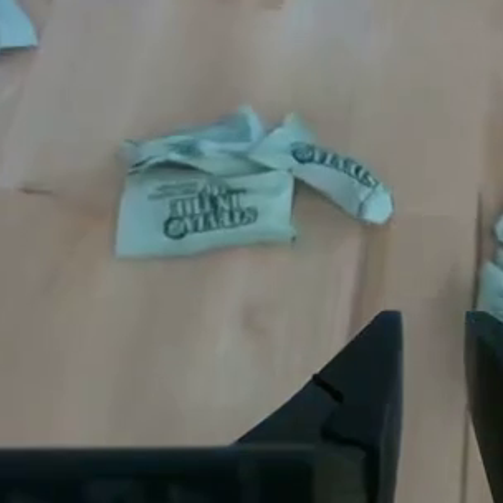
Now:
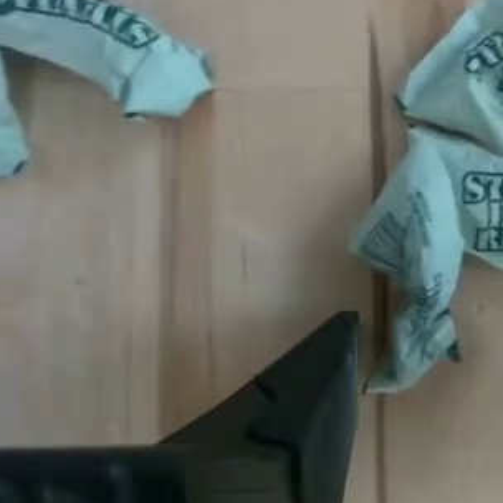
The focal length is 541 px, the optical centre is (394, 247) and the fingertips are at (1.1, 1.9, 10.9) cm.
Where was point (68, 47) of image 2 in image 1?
[333, 183]
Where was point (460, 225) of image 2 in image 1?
out of view
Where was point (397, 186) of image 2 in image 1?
[492, 276]
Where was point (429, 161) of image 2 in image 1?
out of view
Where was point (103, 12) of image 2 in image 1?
[354, 168]
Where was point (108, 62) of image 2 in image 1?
[353, 193]
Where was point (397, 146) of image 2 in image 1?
[490, 255]
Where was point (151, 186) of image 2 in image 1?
[352, 260]
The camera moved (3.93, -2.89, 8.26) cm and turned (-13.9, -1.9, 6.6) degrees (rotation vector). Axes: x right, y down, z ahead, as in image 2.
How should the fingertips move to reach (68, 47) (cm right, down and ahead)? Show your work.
In image 1: (333, 183)
Lens distortion: small
Without the rotation = (333, 183) rotated by (13.9, 1.9, -6.6) degrees = (333, 51)
Shift in x = 333 - 68 = 265 px
Pixels from centre = 333 - 394 = -61 px
Depth = (focal length · move right - pixels from centre · move ahead) / shift = (541 · 3.93 - (-61) · 8.26) / 265 = (2126.13 - (-503.86)) / 265 = 2629.99 / 265 = 9.9 cm
Right of the camera = (x - centre x) · depth / focal length = (68 - 394) · 9.9 / 541 = -6.0 cm
Down from the camera = (y - centre y) · depth / focal length = (47 - 247) · 9.9 / 541 = -3.7 cm
From the fingertips = (right, down, depth) - fingertips = (-6.0, -3.7, 9.9) - (1.1, 1.9, 10.9) = (-7.1, -5.6, -1.0) cm
Between the fingers? no
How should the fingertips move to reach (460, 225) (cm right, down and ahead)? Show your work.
In image 1: out of view, so can't triangulate
Depth ≈ 10.7 cm
Right of the camera = (x - centre x) · depth / focal length = (460 - 394) · 10.7 / 541 = 1.3 cm
Down from the camera = (y - centre y) · depth / focal length = (225 - 247) · 10.7 / 541 = -0.4 cm
From the fingertips = (right, down, depth) - fingertips = (1.3, -0.4, 10.7) - (1.1, 1.9, 10.9) = (0.2, -2.3, -0.2) cm
Between the fingers? no
